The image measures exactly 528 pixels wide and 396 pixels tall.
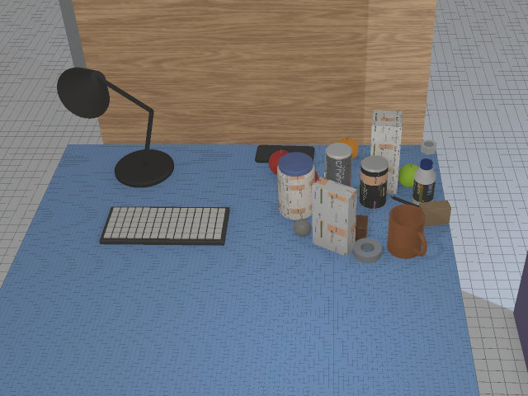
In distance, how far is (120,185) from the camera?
2.019 metres

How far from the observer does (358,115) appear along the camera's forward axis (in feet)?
7.932

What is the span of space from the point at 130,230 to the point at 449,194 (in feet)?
5.094

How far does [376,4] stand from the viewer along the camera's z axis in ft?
7.153

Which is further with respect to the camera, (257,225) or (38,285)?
(257,225)

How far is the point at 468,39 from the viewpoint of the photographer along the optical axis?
13.019 feet

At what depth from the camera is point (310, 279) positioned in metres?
1.715

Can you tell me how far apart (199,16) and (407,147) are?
719 mm

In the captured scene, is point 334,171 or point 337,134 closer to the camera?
point 334,171

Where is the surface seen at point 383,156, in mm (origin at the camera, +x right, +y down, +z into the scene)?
(291, -102, 1868)

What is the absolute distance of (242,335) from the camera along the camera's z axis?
159.7 cm

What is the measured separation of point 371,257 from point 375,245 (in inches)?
1.60

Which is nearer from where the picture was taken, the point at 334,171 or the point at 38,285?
the point at 38,285

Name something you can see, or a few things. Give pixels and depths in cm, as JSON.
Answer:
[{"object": "keyboard", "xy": [166, 226], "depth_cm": 185.4}, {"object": "can", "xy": [373, 181], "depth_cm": 183.4}]

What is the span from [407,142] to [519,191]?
755 mm

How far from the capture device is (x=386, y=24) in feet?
7.272

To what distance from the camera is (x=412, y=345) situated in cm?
155.5

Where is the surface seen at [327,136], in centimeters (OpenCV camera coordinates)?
(20.7, -19.9, 247.7)
